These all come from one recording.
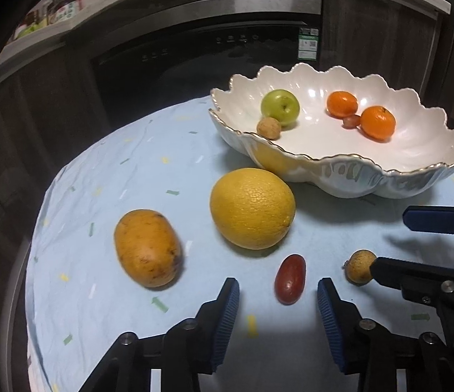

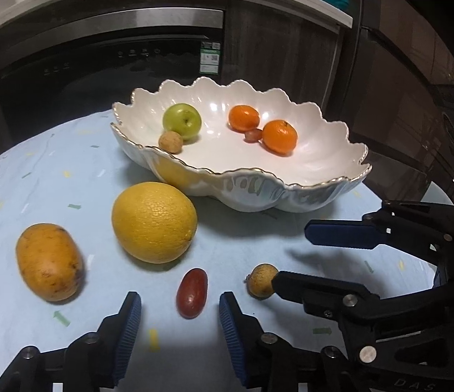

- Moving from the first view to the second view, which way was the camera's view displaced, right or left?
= right
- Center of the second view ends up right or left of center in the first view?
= right
